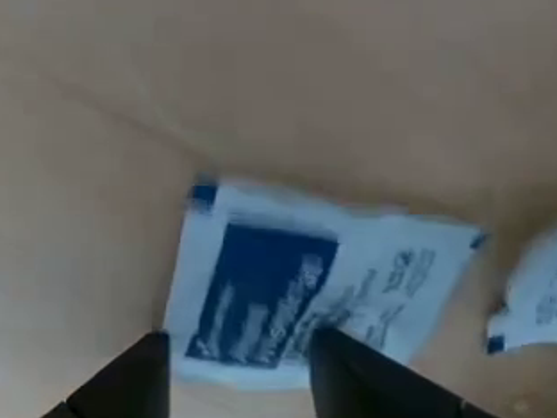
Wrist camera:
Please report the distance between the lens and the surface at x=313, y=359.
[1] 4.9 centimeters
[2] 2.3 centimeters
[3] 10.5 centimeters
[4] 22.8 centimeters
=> [3] 10.5 centimeters
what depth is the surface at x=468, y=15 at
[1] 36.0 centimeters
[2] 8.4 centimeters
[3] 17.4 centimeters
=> [2] 8.4 centimeters
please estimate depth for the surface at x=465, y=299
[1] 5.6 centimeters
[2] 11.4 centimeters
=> [2] 11.4 centimeters
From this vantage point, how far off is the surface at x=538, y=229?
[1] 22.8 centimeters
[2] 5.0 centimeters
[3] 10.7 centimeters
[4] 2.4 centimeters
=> [3] 10.7 centimeters
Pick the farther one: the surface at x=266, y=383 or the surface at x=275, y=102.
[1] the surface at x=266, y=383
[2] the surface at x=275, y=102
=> [1] the surface at x=266, y=383
